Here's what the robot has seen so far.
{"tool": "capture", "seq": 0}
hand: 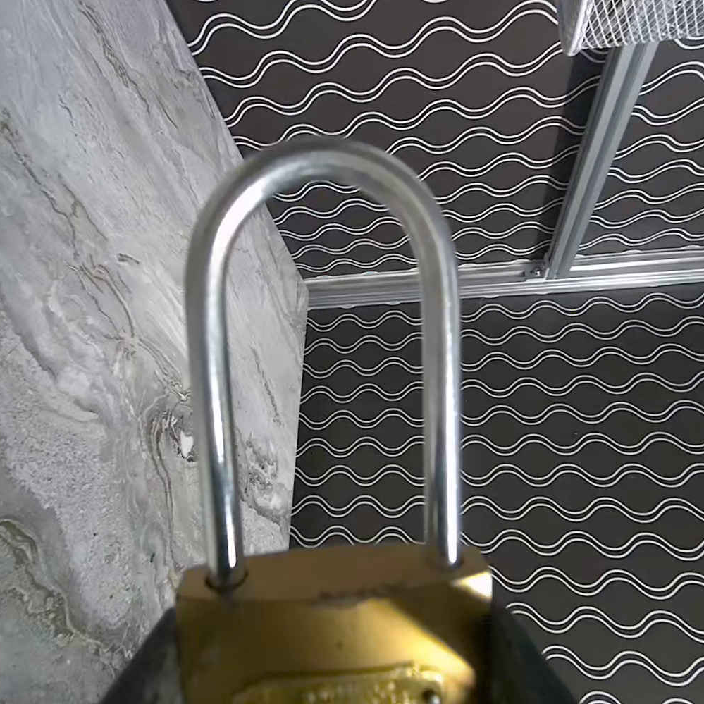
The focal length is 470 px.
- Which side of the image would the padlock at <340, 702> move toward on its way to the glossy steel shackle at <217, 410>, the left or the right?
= left
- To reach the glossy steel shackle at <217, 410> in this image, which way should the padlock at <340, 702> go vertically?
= up
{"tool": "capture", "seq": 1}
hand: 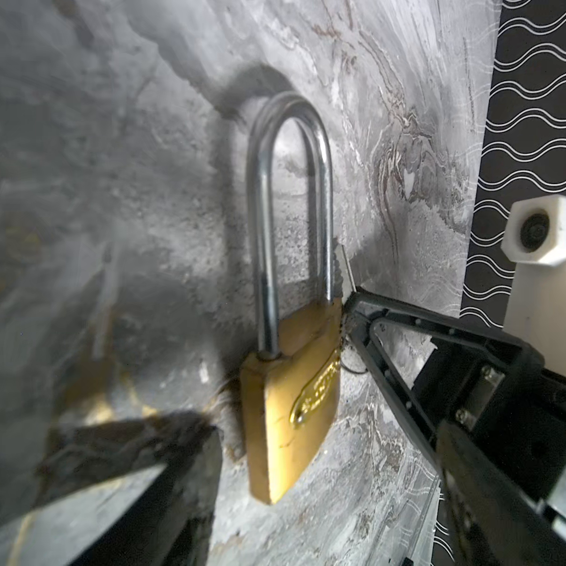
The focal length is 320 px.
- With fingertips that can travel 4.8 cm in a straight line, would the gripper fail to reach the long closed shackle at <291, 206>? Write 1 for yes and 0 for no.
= 1
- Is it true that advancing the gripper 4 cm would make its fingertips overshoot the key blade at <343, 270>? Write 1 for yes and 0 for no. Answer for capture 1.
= 0
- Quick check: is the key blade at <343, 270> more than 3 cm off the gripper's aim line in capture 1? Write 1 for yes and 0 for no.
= 0
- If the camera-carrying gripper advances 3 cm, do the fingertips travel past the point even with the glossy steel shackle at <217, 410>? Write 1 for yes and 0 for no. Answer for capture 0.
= 1
